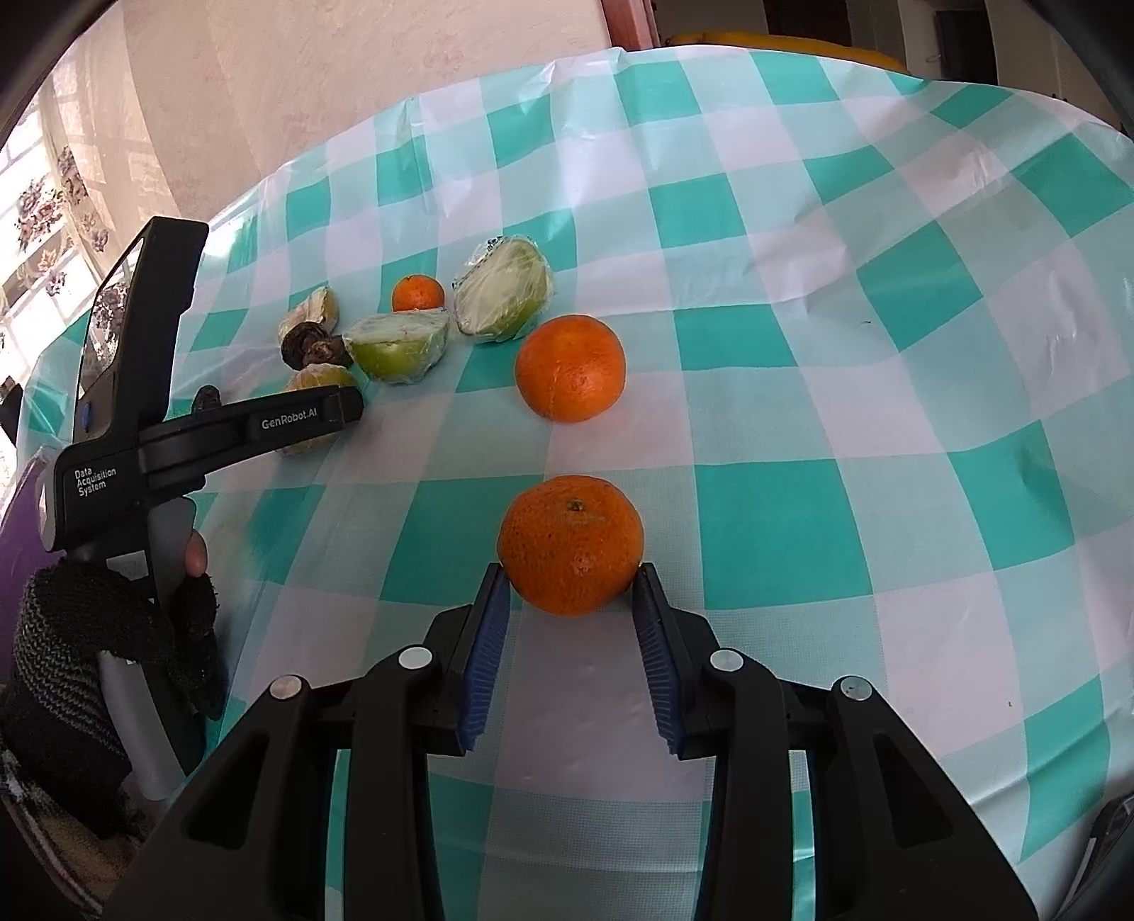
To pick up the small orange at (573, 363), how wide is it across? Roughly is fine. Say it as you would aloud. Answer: Four centimetres.
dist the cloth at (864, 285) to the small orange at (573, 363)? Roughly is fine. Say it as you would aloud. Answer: Sixteen centimetres.
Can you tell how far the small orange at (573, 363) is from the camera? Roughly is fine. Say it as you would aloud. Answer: Sixteen centimetres.
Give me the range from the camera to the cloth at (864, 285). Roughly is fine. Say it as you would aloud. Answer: Seventeen centimetres.
